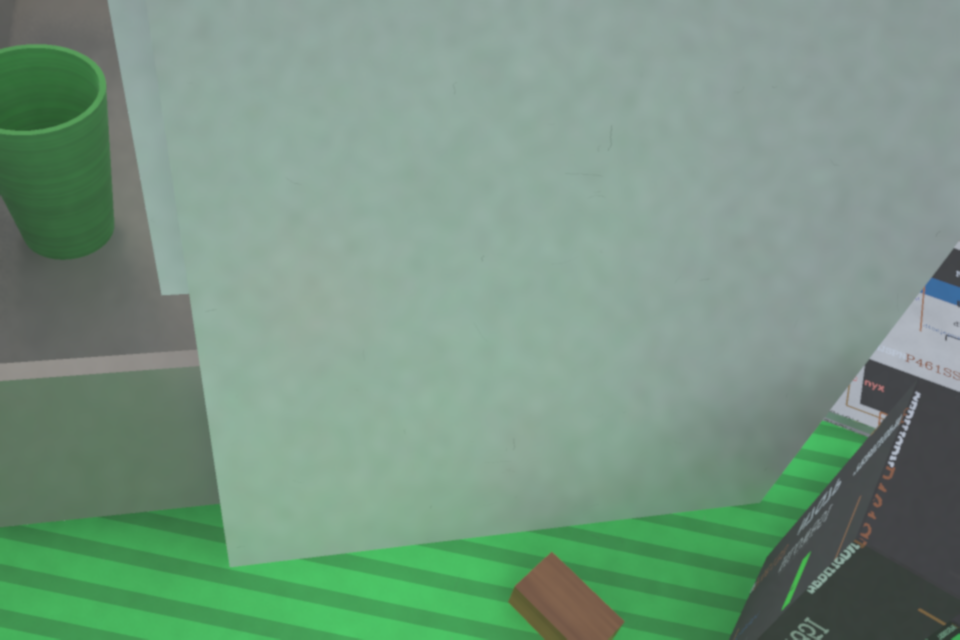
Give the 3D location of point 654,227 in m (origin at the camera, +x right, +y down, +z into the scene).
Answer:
(0.058, -0.031, 0.321)

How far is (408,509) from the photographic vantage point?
0.447 meters

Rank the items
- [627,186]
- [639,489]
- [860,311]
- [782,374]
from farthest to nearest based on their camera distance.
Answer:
[639,489], [782,374], [860,311], [627,186]

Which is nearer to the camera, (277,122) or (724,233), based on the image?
(277,122)

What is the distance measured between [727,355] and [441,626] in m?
0.187

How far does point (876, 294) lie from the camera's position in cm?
38.0

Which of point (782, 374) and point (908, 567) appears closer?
point (908, 567)

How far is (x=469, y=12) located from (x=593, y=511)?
309mm

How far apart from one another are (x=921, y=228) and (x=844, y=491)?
0.369 feet

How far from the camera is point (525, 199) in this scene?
0.978 feet

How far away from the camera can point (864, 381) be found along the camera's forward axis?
0.573 m

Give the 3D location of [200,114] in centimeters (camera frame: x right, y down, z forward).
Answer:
(-7.2, -5.3, 24.9)

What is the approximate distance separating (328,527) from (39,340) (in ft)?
0.619

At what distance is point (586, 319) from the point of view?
355 mm

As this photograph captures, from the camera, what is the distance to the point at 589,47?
0.842 ft

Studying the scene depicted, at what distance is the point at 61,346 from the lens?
500mm

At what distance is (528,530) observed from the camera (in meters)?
0.492
